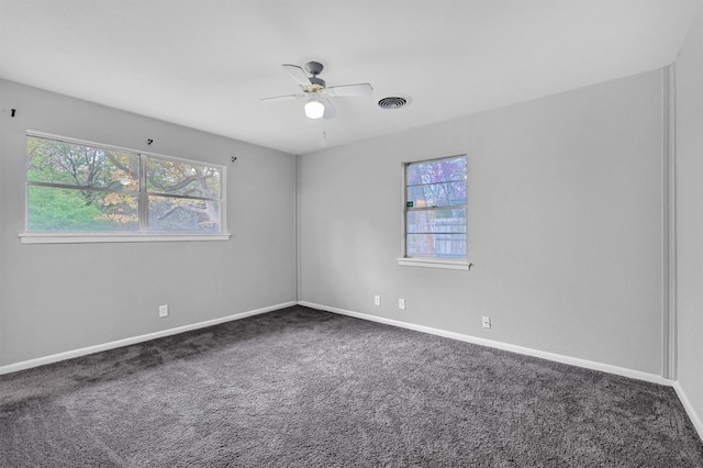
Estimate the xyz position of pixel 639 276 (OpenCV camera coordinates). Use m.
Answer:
(2.29, 0.34, 2.58)

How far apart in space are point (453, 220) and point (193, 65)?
9.52 feet

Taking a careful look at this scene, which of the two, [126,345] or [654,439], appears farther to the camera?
[126,345]

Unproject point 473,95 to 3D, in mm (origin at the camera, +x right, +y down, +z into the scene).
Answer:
(1129, -1281, 2990)

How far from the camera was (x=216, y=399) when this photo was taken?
2332mm

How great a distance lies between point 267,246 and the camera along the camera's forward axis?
15.9 ft

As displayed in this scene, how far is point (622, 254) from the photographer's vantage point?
8.71 ft

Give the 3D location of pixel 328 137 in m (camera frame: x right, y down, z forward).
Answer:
(-0.30, -1.28, 4.34)

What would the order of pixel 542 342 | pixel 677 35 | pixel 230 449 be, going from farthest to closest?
pixel 542 342 → pixel 677 35 → pixel 230 449

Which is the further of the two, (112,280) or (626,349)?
(112,280)

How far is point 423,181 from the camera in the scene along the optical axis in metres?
3.98

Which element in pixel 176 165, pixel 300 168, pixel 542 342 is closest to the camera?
pixel 542 342

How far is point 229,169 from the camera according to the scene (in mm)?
4355

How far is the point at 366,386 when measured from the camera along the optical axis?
99.3 inches

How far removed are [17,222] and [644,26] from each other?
16.0ft

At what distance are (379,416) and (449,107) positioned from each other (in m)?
2.86

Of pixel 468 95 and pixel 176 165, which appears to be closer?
pixel 468 95

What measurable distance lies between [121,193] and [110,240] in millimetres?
500

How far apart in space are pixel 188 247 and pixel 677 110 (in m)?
4.73

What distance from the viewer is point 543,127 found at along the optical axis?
3027 millimetres

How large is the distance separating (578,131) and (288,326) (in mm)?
3685

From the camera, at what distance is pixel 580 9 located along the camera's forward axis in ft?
6.08

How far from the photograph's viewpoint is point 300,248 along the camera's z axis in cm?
523
